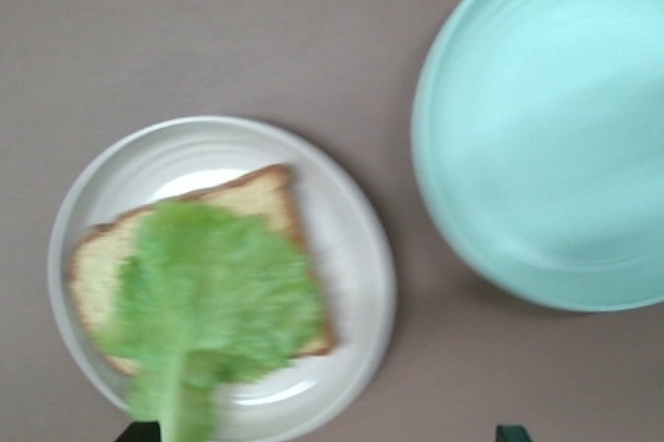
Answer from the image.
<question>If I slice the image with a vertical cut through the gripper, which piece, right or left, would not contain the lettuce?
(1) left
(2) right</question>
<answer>(2) right</answer>
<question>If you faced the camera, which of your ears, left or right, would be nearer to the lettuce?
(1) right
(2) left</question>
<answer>(1) right</answer>
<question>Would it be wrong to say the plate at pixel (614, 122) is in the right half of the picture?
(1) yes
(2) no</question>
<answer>(2) no</answer>
